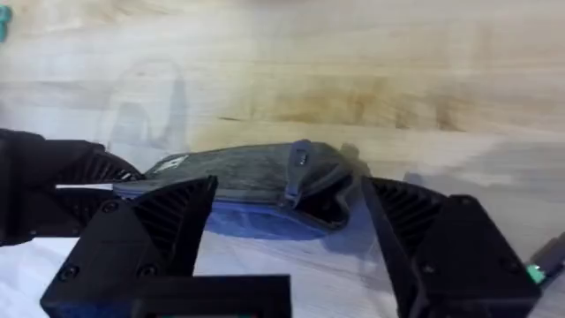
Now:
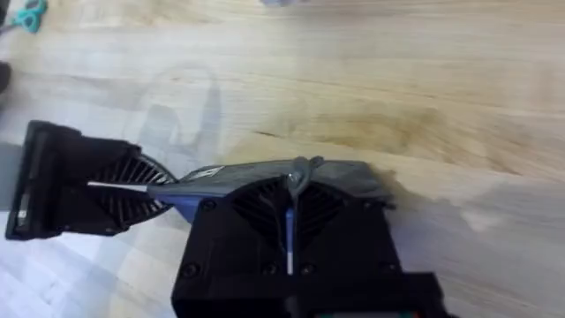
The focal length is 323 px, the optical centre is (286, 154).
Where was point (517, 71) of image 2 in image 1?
[458, 31]
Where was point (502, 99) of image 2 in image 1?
[446, 60]
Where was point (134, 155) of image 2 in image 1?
[96, 154]
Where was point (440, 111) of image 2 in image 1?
[390, 79]
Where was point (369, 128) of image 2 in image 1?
[325, 103]
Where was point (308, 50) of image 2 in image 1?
[263, 32]
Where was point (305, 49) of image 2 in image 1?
[260, 31]
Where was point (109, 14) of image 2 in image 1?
[72, 16]
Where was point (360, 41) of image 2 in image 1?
[311, 18]
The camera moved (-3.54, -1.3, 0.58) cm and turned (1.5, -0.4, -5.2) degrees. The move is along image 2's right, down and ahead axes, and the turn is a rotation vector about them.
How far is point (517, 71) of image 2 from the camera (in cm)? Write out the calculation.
Match in image 1: (458, 31)
Lens distortion: small
Corrected for the turn = (458, 31) rotated by (-1.5, 0.4, 5.2) degrees = (469, 56)
Parallax in x = 469 − 517 = -48 px
Pixels from centre = 469 − 286 = 183 px
Depth = (focal length × move right − pixels from centre × move ahead) / parallax = (323 × (-3.54) − 183 × 0.58) / (-48) = (-1143.42 − 106.14) / (-48) = -1249.56 / (-48) = 26.0 cm
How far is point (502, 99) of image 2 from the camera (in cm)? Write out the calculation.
Match in image 1: (446, 60)
Lens distortion: small
Corrected for the turn = (446, 60) rotated by (-1.5, 0.4, 5.2) degrees = (455, 84)
Parallax in x = 455 − 502 = -47 px
Pixels from centre = 455 − 286 = 169 px
Depth = (focal length × move right − pixels from centre × move ahead) / parallax = (323 × (-3.54) − 169 × 0.58) / (-47) = (-1143.42 − 98.02) / (-47) = -1241.44 / (-47) = 26.4 cm
